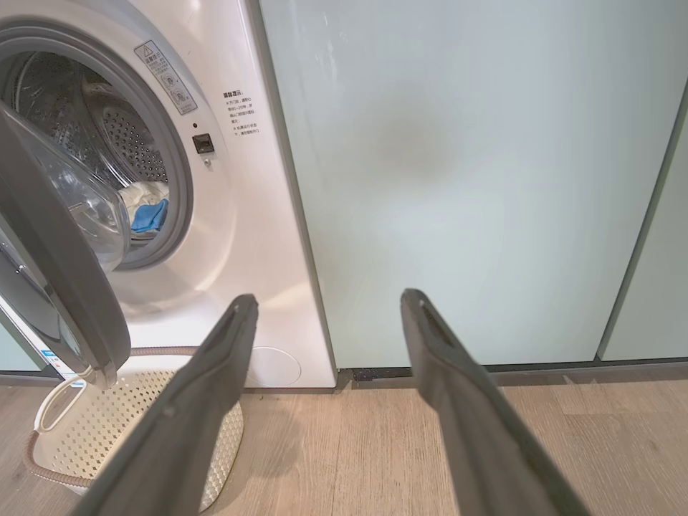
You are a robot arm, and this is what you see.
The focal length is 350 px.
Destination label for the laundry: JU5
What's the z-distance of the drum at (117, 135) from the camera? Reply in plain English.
743 mm.
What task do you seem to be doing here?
You seem to be doing laundry, moving clothes between the washing machine and the basket.
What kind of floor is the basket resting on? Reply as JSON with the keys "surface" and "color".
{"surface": "wood-look floor", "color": "light brown"}
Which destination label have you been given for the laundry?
JU5
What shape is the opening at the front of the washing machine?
The opening is round.
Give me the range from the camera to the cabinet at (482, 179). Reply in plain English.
I'd say 404 mm.
